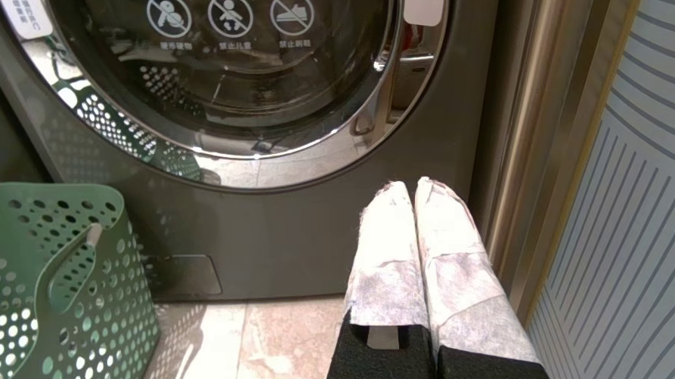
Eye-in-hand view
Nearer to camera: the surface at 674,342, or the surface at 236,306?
The surface at 674,342.

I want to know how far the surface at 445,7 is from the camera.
60.6 cm.

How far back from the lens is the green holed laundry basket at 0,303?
83.3 cm.

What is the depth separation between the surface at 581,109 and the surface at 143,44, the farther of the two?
31.4 cm.

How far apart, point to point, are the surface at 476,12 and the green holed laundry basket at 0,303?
86.4 cm.

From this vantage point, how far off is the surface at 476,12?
62.5 cm.

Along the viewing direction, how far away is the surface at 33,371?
56.0 cm.

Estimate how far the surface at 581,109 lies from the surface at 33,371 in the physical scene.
61.4 cm.

